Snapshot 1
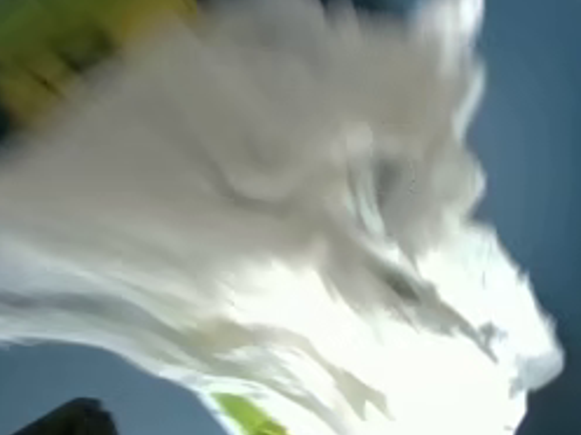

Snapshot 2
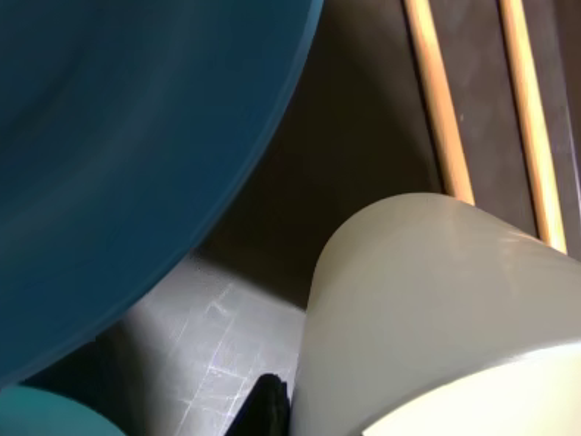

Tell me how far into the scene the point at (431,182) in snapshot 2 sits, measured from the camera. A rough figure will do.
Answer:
That's 16 cm.
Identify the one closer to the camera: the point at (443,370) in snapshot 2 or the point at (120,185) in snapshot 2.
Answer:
The closer one is the point at (443,370) in snapshot 2.
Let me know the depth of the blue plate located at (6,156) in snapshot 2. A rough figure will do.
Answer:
11 cm from the camera.
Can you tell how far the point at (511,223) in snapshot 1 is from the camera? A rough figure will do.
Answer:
The point at (511,223) in snapshot 1 sits about 19 cm away.
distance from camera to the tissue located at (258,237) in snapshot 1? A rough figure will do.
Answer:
Looks like 16 cm.
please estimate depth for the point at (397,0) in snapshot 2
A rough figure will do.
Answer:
I'd estimate 14 cm.
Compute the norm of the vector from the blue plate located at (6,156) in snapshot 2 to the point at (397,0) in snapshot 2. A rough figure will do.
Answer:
Best guess: 12 cm.
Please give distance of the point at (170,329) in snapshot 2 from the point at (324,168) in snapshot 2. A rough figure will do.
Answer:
Just about 7 cm.
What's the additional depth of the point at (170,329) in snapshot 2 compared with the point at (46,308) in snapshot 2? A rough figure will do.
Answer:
The point at (170,329) in snapshot 2 is 5 cm farther back.
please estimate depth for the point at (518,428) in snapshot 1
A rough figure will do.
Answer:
Looks like 18 cm.
